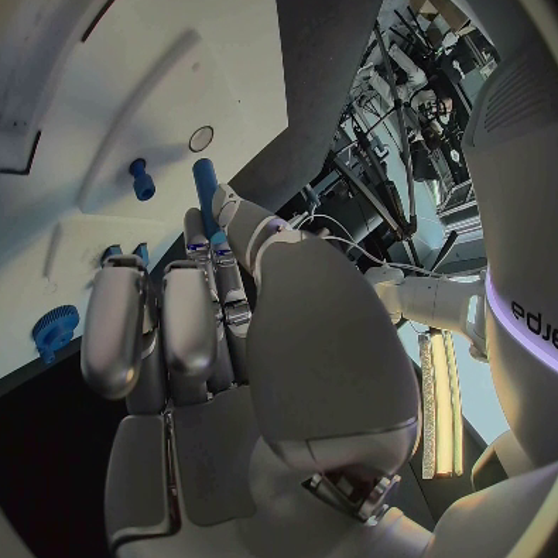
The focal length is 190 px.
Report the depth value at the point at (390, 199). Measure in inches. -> Looks like 23.6 inches.
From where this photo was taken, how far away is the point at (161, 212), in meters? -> Somewhere near 0.159 meters.
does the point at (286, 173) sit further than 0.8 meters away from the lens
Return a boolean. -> False
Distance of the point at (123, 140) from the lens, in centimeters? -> About 7.2 centimeters from the camera.
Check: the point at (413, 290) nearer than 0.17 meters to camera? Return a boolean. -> False
